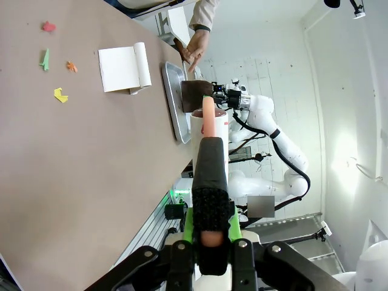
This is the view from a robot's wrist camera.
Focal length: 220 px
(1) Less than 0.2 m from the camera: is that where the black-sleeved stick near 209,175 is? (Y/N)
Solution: Y
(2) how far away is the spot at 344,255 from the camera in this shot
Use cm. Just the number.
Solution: 263.0
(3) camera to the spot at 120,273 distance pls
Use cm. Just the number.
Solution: 7.8
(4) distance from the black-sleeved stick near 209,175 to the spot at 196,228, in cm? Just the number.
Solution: 2.9
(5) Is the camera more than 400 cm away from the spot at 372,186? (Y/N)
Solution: N
